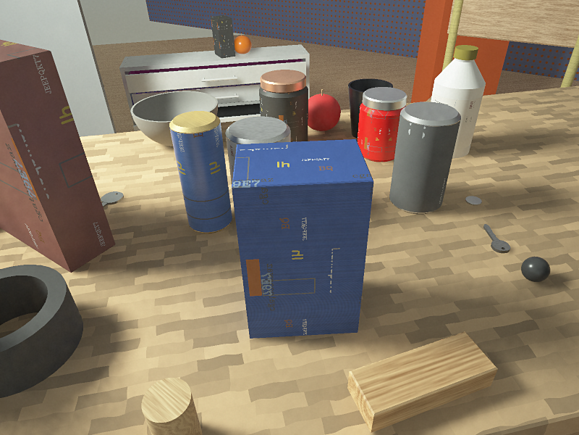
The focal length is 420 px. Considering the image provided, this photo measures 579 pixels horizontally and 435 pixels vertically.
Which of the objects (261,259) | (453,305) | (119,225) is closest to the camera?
(261,259)

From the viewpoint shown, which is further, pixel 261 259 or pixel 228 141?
pixel 228 141

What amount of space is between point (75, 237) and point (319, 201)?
11.30 inches

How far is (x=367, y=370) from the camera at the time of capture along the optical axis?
0.318 m

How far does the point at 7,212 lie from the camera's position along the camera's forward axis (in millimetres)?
472

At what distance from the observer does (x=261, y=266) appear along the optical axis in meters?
0.326

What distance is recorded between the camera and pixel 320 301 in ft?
1.151

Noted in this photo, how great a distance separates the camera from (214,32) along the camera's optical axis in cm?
189.7

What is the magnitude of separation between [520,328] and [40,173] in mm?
457

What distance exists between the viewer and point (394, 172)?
517mm

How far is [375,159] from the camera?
2.067ft

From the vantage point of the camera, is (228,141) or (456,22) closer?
(228,141)

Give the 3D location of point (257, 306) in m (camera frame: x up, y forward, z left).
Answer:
(-0.074, 0.351, 0.027)

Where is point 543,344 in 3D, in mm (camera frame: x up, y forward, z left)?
(-109, 363, -218)

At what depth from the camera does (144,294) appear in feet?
1.384

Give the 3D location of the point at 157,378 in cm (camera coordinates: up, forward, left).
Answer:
(-13.1, 34.4, 10.8)

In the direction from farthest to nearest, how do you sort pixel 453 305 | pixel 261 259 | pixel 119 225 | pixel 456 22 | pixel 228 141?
pixel 456 22
pixel 119 225
pixel 228 141
pixel 453 305
pixel 261 259

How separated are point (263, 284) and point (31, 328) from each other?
7.19 inches

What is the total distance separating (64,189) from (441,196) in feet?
1.376

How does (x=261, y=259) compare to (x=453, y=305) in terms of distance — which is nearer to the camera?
(x=261, y=259)

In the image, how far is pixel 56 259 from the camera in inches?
17.92

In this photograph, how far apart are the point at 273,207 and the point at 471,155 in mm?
466

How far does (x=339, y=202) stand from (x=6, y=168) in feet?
1.070
